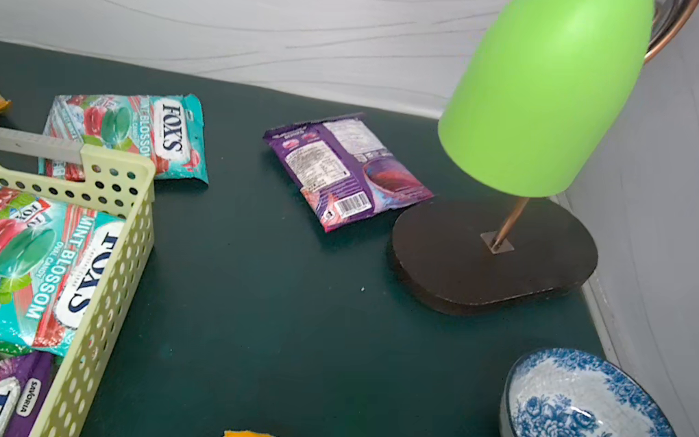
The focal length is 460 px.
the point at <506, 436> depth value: 33.1 cm.
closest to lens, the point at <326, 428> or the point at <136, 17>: The point at <326, 428>.
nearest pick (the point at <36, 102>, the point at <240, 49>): The point at <36, 102>.
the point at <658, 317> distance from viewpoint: 50.4 cm.
